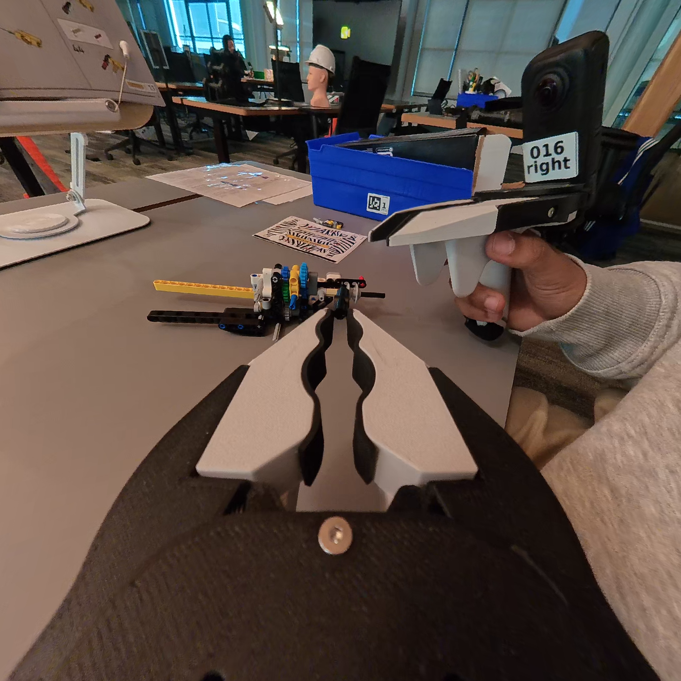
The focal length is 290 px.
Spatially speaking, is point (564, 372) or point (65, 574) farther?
point (564, 372)

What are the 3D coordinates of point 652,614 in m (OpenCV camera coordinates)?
(0.101, 0.089, 0.093)

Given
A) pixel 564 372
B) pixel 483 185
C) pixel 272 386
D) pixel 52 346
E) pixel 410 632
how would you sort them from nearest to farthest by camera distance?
pixel 410 632, pixel 272 386, pixel 52 346, pixel 483 185, pixel 564 372

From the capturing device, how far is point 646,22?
12.574 ft

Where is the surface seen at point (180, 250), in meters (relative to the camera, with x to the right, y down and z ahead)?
(-0.213, -0.120, 0.380)

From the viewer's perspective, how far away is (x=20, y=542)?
0.143m

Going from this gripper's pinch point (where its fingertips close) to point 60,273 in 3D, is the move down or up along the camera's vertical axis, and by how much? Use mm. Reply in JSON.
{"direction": "up", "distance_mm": 61}

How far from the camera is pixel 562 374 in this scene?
1.298 meters

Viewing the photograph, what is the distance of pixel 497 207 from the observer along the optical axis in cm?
16.6

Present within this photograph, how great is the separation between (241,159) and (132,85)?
427.2 cm

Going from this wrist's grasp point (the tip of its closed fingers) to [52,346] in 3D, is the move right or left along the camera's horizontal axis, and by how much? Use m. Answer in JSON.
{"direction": "left", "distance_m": 0.241}

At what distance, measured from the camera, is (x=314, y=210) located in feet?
1.757

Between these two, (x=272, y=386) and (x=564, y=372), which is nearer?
(x=272, y=386)

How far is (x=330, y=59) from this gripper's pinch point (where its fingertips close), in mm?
3240

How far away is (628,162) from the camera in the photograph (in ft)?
5.828

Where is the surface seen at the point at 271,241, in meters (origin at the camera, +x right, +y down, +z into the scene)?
(-0.102, -0.146, 0.423)

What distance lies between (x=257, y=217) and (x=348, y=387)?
1.275 feet

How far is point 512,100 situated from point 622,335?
157.2 centimetres

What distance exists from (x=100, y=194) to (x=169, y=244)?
0.264 meters

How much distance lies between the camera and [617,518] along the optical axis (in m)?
0.112

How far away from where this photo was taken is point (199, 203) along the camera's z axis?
1.698 ft

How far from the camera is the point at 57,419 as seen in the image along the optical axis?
19.2 centimetres

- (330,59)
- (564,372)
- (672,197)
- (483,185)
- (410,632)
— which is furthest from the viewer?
(672,197)

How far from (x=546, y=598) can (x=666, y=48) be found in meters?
6.555

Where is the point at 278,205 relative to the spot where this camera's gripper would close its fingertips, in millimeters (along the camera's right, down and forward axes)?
(-117, -244, 393)

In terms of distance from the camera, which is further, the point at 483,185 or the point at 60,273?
the point at 483,185

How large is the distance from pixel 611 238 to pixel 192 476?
2.795 meters
